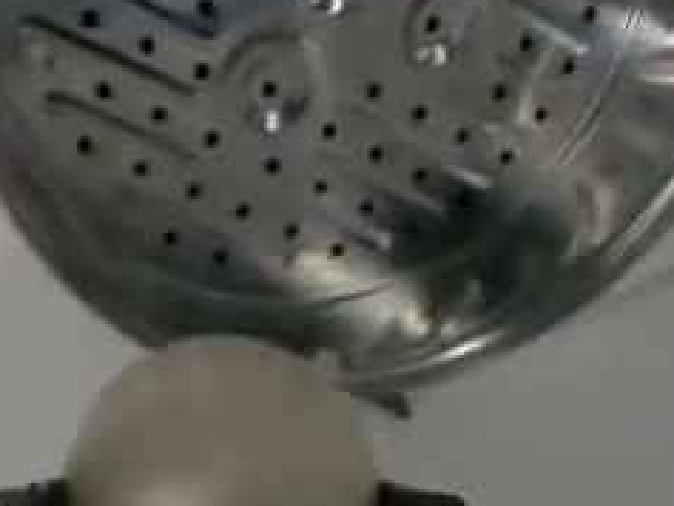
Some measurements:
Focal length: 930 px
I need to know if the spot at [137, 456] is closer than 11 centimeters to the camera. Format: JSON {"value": false}
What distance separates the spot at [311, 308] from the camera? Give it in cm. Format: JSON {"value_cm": 40}
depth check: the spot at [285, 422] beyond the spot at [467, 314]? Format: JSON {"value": false}
